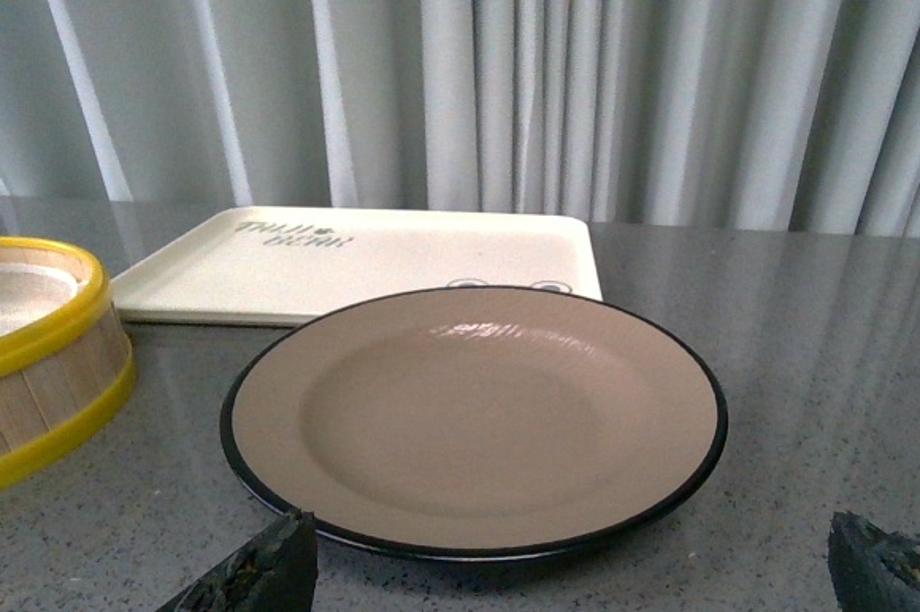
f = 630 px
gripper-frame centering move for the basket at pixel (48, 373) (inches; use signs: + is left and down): +9, +3
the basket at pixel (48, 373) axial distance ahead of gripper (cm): 19
